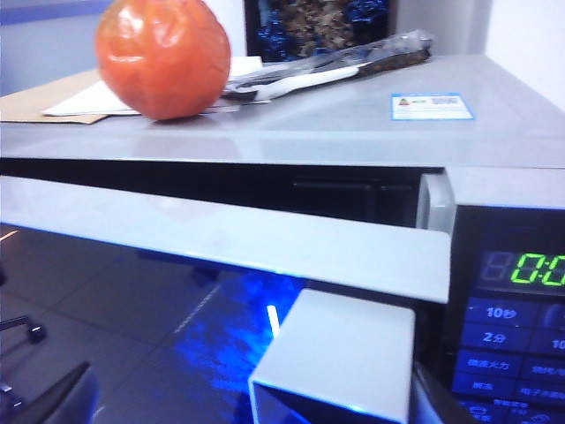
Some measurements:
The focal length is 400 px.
closer to camera (the spot at (328, 144) vs the dark bag located at (335, 62)): spot at (328, 144)
closer to camera (the spot at (266, 112) vs the orange located at (163, 57)): orange located at (163, 57)
closer to camera (the microwave door located at (222, 233) vs the spot at (452, 43)): microwave door located at (222, 233)
closer to camera (the spot at (538, 49) vs the blue-edged sticker located at (432, 106)): blue-edged sticker located at (432, 106)
closer to camera (the spot at (259, 115) vs the spot at (375, 344)): spot at (375, 344)
the spot at (167, 146) distance from viewpoint (millimeters): 230
